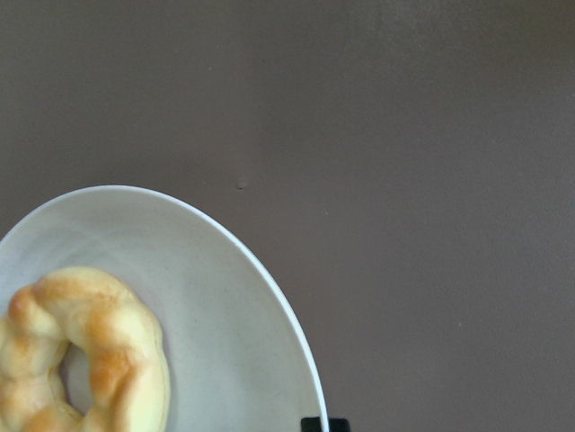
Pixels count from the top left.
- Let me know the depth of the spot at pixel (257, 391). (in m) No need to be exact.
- 0.19 meters.
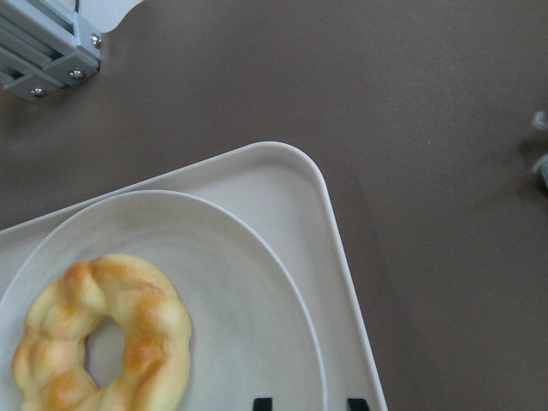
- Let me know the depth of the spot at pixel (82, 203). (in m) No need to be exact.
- 0.25 meters.
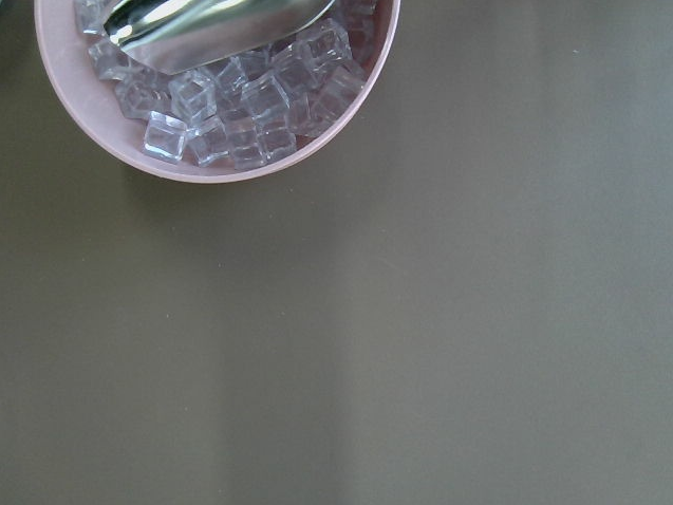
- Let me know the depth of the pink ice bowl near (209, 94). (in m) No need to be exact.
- 0.29 meters.
